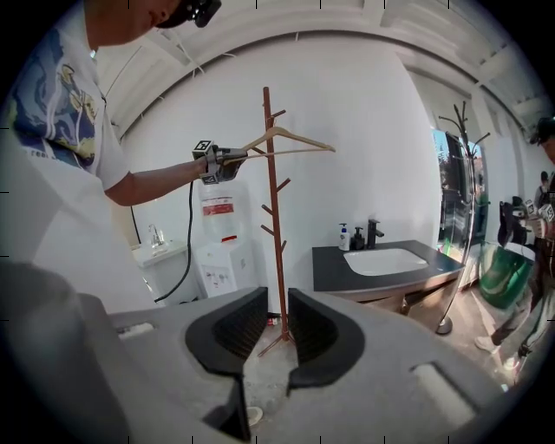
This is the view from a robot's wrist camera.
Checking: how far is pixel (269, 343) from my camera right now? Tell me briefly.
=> The camera is 85.8 cm from pixel (269, 343).
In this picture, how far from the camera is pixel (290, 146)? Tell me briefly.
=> The camera is 79.1 cm from pixel (290, 146).
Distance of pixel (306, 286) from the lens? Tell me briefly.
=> 94.6 cm.
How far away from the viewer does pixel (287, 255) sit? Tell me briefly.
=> 92.9 cm, roughly.
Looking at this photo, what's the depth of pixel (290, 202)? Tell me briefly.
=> Roughly 85.5 cm from the viewpoint.
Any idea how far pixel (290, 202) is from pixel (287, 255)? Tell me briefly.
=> Best guess: 37.7 cm.
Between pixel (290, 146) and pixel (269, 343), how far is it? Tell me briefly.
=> I'd say 151.5 cm.
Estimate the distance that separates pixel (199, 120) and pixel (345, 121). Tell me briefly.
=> The distance is about 120.5 cm.
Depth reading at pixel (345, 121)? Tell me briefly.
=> Estimated at 68.1 cm.
